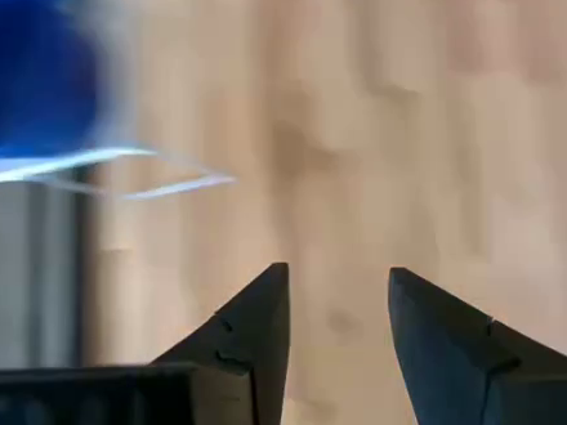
please estimate depth for pixel (205, 223)
A: 0.938 metres
B: 0.431 metres
C: 2.041 metres
B
please estimate depth for the purple bowl near (12, 79)
A: 0.316 metres
B: 0.661 metres
A
please estimate depth for pixel (534, 49)
A: 0.579 metres
B: 0.334 metres
B
